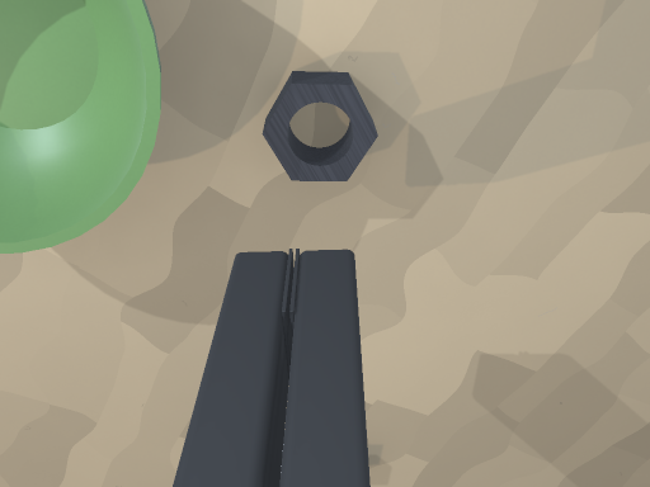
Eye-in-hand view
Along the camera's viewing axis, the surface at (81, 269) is 17.3 centimetres out.
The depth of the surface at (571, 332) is 19.2 centimetres.
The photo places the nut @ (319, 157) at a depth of 14.8 centimetres.
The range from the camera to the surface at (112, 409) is 20.5 centimetres.
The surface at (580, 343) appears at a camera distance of 19.4 centimetres.
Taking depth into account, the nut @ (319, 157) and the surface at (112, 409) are 13.0 centimetres apart.
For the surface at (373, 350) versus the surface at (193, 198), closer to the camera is the surface at (193, 198).
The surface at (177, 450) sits 21.7 centimetres from the camera.
